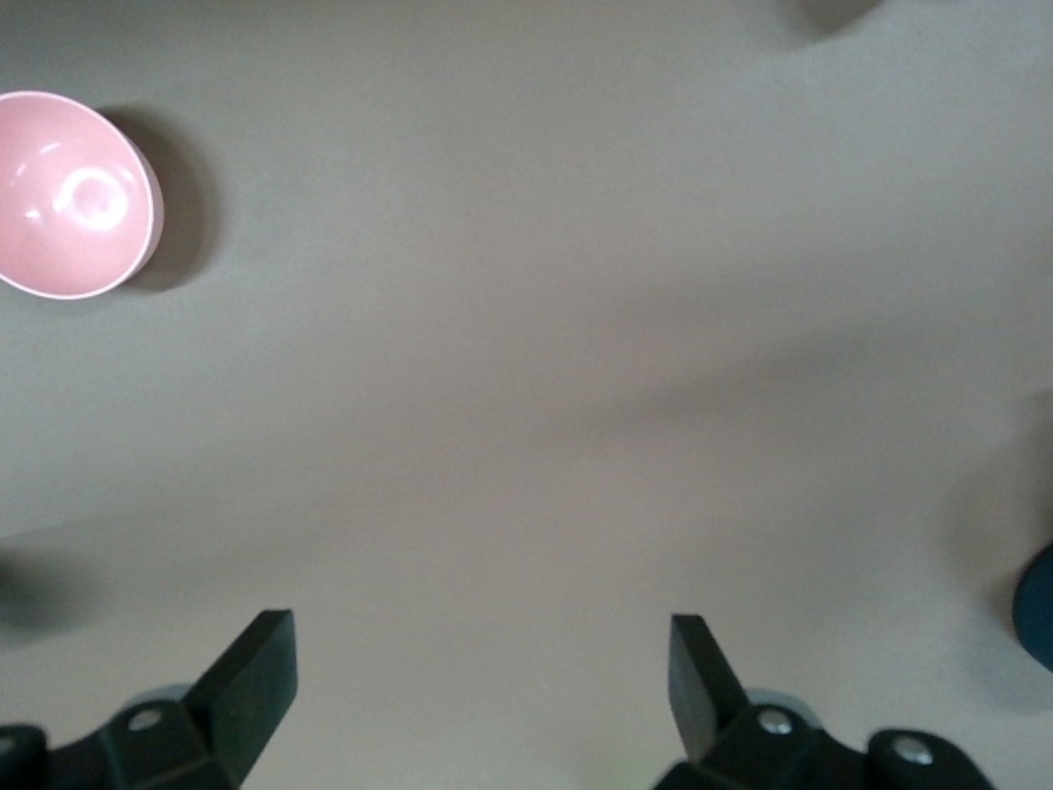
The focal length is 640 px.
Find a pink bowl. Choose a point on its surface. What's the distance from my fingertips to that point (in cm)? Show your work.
Where the fingertips would meet: at (488, 629), depth ≈ 16.4 cm
Pink bowl: at (73, 193), depth ≈ 47.3 cm
Ahead = object depth - fingertip depth = 47.3 - 16.4 = 30.9 cm
Right of the fingertips ≈ -33.3 cm
Down from the fingertips ≈ -21.3 cm
Straight-line distance = √(ahead² + right² + down²) = √(30.9² + (-33.3)² + (-21.3)²) = 50.2 cm
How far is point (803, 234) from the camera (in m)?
0.519
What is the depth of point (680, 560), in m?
0.586
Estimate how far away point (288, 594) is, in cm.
57.3
